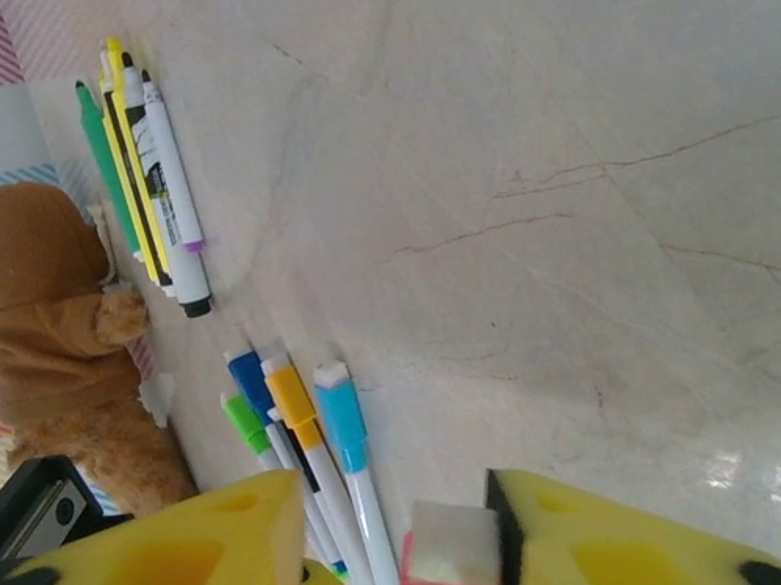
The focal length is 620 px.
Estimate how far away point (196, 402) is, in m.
0.427
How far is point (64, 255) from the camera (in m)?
0.477
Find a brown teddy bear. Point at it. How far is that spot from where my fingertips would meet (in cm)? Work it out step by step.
Where the fingertips would meet: at (393, 501), depth: about 9.3 cm
Brown teddy bear: at (47, 330), depth: about 45.5 cm
Forward = object depth - fingertip depth = 45.5 - 9.3 = 36.2 cm
Right of the fingertips: about -25.2 cm
Down from the fingertips: about 1.1 cm
Total distance = sqrt(forward^2 + right^2 + down^2) = sqrt(36.2^2 + (-25.2)^2 + 1.1^2) = 44.1 cm
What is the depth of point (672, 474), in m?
0.121
